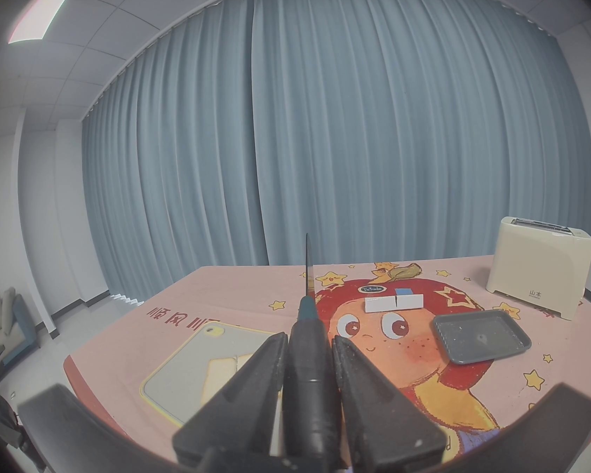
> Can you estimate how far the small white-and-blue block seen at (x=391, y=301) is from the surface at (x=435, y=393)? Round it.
approximately 18 cm
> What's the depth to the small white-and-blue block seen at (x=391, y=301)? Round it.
approximately 30 cm
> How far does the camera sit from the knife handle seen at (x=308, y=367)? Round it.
approximately 6 cm
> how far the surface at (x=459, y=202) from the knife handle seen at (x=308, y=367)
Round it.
approximately 123 cm
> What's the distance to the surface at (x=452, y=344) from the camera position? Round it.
approximately 18 cm
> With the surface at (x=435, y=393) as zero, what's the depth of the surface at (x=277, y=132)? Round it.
approximately 87 cm
